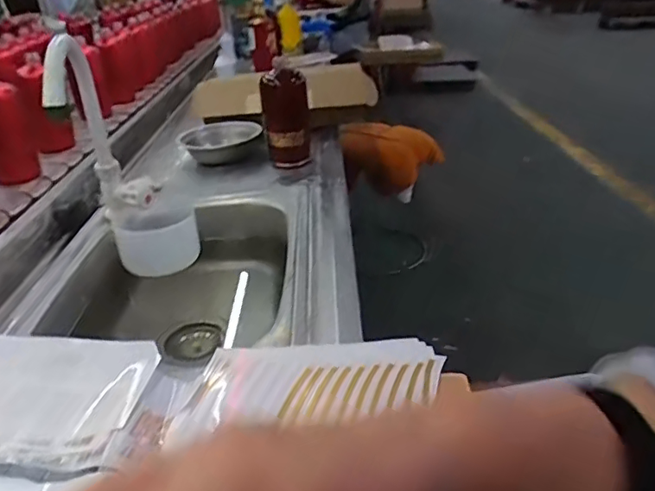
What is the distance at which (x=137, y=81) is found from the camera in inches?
64.28

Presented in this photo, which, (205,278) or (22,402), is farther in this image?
(205,278)

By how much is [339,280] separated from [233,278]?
0.912ft

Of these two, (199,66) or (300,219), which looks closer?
(300,219)

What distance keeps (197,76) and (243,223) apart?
108.3 cm

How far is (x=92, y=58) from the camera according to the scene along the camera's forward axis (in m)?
1.387

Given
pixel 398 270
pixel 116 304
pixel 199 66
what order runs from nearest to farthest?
pixel 116 304 < pixel 199 66 < pixel 398 270

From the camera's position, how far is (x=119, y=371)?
52.2 centimetres

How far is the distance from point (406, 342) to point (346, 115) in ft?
2.604

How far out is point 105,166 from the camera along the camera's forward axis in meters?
0.839

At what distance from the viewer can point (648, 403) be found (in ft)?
0.903

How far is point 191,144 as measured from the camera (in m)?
1.120

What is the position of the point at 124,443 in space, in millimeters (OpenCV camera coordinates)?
(-161, 157, 447)

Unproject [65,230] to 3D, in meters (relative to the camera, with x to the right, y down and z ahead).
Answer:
(-0.414, -0.023, 0.898)

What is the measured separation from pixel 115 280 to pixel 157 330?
0.324 ft

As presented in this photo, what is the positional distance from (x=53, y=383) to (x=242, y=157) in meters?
0.650

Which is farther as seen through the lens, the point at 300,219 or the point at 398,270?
the point at 398,270

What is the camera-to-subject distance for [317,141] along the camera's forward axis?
113.8 cm

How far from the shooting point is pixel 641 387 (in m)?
0.284

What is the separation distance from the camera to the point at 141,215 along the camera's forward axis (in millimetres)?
906

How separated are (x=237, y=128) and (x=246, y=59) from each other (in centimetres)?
113.9

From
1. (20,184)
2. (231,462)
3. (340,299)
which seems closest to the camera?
(231,462)

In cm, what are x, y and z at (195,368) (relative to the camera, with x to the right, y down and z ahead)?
(-17.0, 15.8, 72.9)
